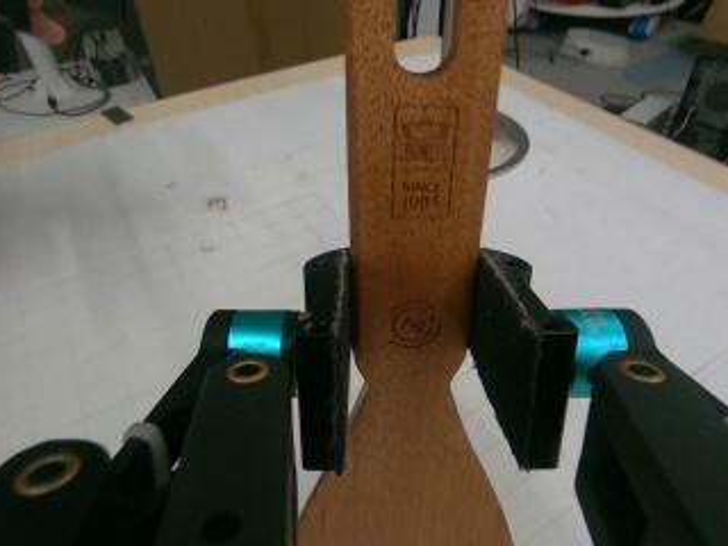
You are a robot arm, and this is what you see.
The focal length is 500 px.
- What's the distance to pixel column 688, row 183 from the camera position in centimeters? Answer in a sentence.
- The depth at pixel column 688, row 183 is 38.5 centimeters.
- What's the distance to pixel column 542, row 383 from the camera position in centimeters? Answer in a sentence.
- The depth at pixel column 542, row 383 is 7.2 centimeters.
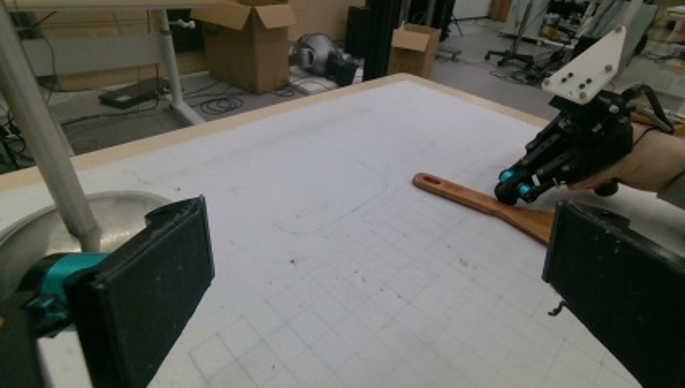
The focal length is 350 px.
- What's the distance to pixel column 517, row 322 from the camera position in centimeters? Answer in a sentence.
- The depth at pixel column 517, row 322 is 25.8 centimeters.
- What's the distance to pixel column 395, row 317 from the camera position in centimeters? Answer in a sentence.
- The depth at pixel column 395, row 317 is 25.3 centimeters.
